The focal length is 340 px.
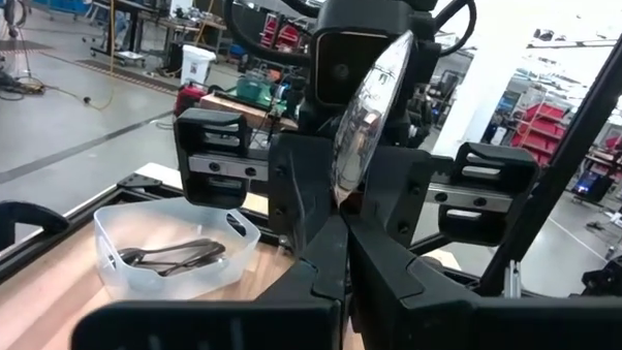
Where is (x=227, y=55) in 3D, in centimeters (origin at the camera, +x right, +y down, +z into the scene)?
(-130.3, -187.9, 525.1)

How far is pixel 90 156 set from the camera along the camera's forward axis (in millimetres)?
2487

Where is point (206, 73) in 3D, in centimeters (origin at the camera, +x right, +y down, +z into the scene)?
(-147.6, -142.7, 472.5)

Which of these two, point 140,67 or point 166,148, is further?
point 140,67

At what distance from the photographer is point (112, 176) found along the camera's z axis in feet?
7.652

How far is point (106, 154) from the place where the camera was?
2590mm

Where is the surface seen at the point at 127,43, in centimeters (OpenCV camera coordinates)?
(-274.7, -196.6, 501.4)

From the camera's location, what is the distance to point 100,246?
0.429 m

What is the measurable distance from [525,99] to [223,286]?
221.39 inches

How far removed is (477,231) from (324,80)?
4.82 inches

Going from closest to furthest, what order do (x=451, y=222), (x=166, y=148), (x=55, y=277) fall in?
(x=451, y=222) < (x=55, y=277) < (x=166, y=148)

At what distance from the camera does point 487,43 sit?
14.447 ft

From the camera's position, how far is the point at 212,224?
1.899ft

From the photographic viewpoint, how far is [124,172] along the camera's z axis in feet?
7.897

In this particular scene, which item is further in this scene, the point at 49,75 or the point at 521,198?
the point at 49,75

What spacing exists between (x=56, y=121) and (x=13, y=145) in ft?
1.938

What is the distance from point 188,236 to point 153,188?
0.158m

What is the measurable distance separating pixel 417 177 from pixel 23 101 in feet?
12.894

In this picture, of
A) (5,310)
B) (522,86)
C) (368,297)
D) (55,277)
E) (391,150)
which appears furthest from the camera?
(522,86)

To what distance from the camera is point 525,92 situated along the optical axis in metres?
4.834

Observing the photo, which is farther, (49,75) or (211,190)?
(49,75)

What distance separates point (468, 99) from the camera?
4.583 meters

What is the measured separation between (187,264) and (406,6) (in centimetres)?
45.9
